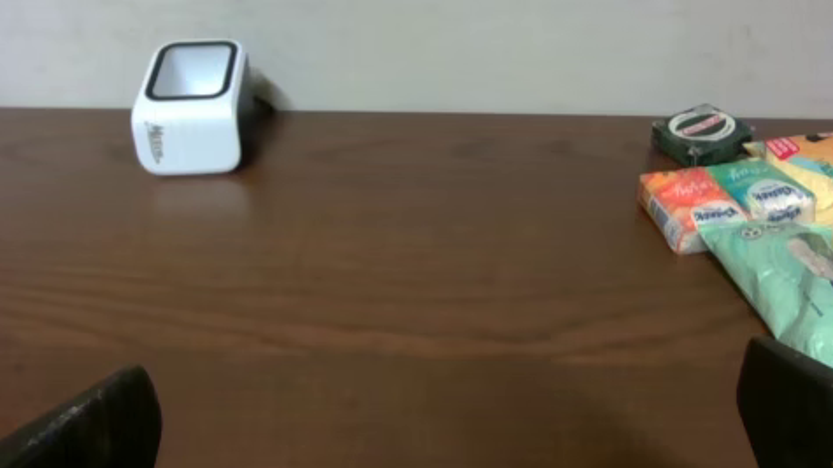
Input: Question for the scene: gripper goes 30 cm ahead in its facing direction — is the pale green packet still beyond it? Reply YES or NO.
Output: NO
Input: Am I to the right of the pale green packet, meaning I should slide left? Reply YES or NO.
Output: NO
